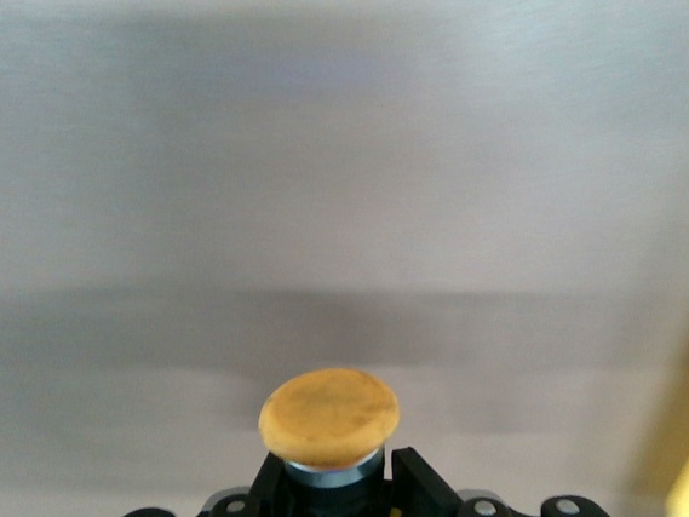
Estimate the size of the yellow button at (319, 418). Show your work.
Physical size ≈ 3.6 cm
Endpoints: (259, 418), (397, 418)
Size in pixels = 397 − 259 = 138 px
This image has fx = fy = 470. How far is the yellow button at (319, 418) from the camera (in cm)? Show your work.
Distance = focal length × physical size ÷ size in pixels = 470 × 3.6 ÷ 138 = 12.3 cm
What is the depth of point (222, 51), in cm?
15.9
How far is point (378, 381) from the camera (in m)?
0.133
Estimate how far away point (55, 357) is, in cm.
22.3
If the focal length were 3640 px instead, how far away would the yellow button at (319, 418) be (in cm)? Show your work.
Distance = focal length × physical size ÷ size in pixels = 3640 × 3.6 ÷ 138 = 95.0 cm
